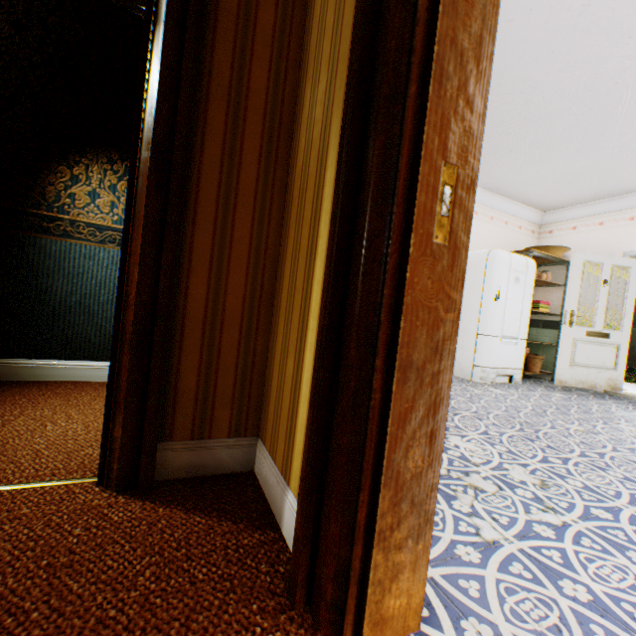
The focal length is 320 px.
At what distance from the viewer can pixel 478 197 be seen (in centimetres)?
556

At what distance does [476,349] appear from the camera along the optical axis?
4.83 meters

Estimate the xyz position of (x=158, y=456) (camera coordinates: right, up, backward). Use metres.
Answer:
(-0.67, -0.58, -1.34)

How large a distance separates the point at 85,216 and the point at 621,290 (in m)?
7.18

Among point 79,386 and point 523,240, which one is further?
point 523,240

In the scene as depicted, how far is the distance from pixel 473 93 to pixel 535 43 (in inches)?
115

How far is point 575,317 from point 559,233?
2.00 m

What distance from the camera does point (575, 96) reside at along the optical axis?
125 inches

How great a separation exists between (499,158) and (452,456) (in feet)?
14.2

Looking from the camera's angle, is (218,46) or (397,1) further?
(218,46)

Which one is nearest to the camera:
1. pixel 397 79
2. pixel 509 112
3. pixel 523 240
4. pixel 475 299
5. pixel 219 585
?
pixel 397 79

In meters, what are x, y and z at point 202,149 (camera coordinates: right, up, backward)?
(-0.49, 0.71, -1.33)

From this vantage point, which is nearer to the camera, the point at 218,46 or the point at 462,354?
the point at 218,46

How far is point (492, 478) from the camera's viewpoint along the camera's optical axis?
1715mm

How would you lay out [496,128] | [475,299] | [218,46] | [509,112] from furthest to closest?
[475,299] → [496,128] → [509,112] → [218,46]

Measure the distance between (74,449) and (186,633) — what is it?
1146 millimetres

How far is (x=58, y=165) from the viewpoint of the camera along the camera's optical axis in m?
2.43

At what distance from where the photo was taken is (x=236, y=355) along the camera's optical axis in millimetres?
1450

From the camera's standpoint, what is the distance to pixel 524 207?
598 cm

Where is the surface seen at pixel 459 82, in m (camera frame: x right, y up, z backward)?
(0.34, 0.56, -0.75)

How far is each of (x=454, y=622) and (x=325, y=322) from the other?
88cm

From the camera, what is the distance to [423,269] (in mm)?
747

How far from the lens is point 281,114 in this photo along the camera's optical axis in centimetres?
146
